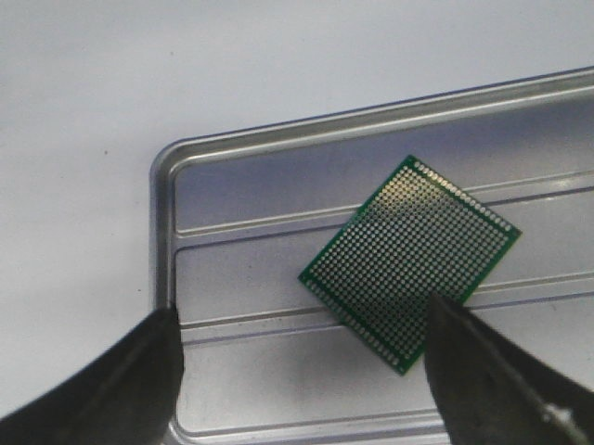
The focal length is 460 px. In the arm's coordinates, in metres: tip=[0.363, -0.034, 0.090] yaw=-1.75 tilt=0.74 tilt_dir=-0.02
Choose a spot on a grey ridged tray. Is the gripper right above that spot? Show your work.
Grey ridged tray: at (242, 147)
Where the gripper would land: (335, 358)
Error right in the image ≈ -0.042 m
Error up in the image ≈ 0.105 m
Image right, in the arm's axes = (cos(yaw), sin(yaw)) = (cos(-1.75), sin(-1.75)) = (-0.178, -0.984)
Image up, in the arm's axes = (-sin(yaw), cos(yaw)) = (0.984, -0.178)
Move = error right × image right + error up × image up = -0.042 × (-0.178, -0.984) + 0.105 × (0.984, -0.178) = (0.111, 0.023) m
Target = tip + move = (0.363, -0.034) + (0.111, 0.023) = (0.474, -0.011) m
Length of the move = √(0.111² + 0.023²) = 0.113 m
Lined up (within 0.02 m)? 0.113 ≥ 0.02, so no
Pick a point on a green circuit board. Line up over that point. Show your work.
Green circuit board: at (408, 260)
Where the gripper would land: (335, 358)
Error right in the image ≈ 0.035 m
Error up in the image ≈ 0.041 m
Image right, in the arm's axes = (cos(yaw), sin(yaw)) = (cos(-1.75), sin(-1.75)) = (-0.178, -0.984)
Image up, in the arm's axes = (-sin(yaw), cos(yaw)) = (0.984, -0.178)
Move = error right × image right + error up × image up = 0.035 × (-0.178, -0.984) + 0.041 × (0.984, -0.178) = (0.034, -0.042) m
Target = tip + move = (0.363, -0.034) + (0.034, -0.042) = (0.397, -0.076) m
Length of the move = √(0.034² + (-0.042)²) = 0.054 m
Lined up already (within 0.02 m)? 0.054 ≥ 0.02, so no
